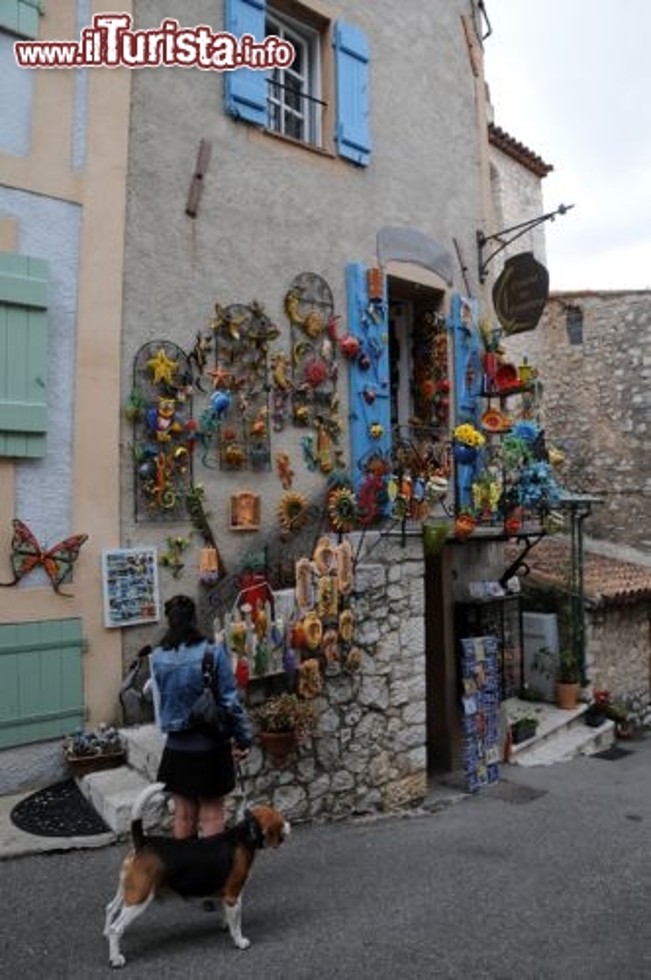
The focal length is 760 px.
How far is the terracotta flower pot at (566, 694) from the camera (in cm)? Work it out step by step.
Edge pixels: (568, 682), (568, 710)
Real size ~ 36.6 cm
Size in pixels = 710 - 682 = 28 px
Distance from the camera = focal length * real size / size in pixels = 760 * 36.6 / 28 = 993.4 cm
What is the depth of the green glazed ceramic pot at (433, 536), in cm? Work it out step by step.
Edge pixels: (435, 521), (435, 554)
Real size ~ 28.6 cm
Size in pixels = 554 - 521 = 33 px
Distance from the camera = focal length * real size / size in pixels = 760 * 28.6 / 33 = 658.7 cm
